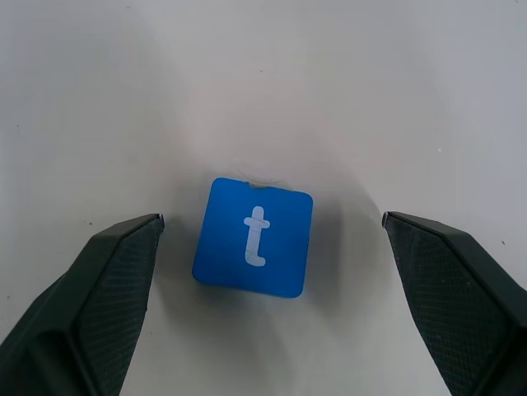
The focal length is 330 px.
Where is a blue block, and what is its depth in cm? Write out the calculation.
Pixel: (253, 243)
Edge pixels: (201, 228), (307, 246)
Span in the image = √((307 - 201)² + (246 - 228)²) = 108 px
Actual span ≈ 3.1 cm
Depth = focal length × actual span / span in the image = 330 × 3.1 / 108 = 9.5 cm
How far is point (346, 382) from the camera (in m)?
0.095
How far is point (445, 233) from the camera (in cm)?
7.3
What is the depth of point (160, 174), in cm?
11.1
